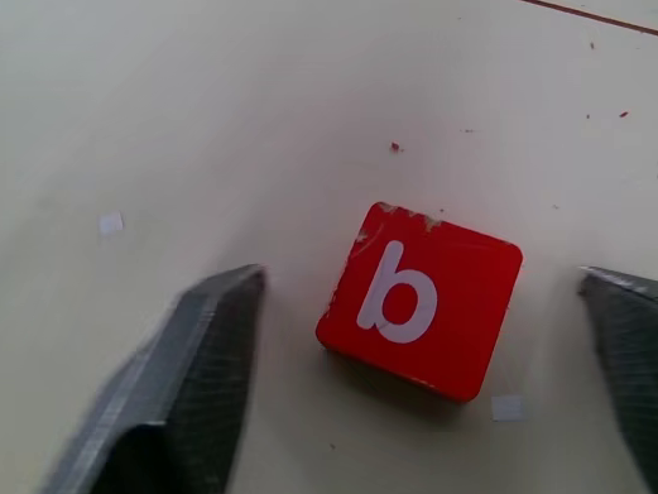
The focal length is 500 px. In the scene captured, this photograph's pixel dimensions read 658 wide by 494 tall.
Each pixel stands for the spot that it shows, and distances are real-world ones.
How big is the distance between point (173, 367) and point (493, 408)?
0.206ft

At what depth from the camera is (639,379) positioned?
0.251ft

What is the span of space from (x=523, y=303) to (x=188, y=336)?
70 millimetres

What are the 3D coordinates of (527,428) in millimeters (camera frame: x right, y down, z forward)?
(38, 35, 93)

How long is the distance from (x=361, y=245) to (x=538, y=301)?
0.131ft

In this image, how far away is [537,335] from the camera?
101 millimetres

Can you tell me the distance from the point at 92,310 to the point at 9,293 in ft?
0.072

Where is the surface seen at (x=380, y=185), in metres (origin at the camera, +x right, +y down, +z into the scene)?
(0.012, -0.015, 0.118)

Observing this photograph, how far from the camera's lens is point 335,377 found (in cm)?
10.1

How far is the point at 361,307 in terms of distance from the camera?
93 millimetres

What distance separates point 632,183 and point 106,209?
125 mm

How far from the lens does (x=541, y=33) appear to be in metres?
0.134

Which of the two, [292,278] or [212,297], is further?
[292,278]

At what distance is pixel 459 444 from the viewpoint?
0.307 ft

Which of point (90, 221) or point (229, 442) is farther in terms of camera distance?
point (90, 221)

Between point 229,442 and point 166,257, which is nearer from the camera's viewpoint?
point 229,442

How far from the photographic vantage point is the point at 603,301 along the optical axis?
8.5cm

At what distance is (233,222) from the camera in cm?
11.7

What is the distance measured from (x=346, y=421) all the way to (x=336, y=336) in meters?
0.018

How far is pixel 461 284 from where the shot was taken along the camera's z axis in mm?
93

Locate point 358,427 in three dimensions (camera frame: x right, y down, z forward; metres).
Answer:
(0.006, 0.035, 0.096)
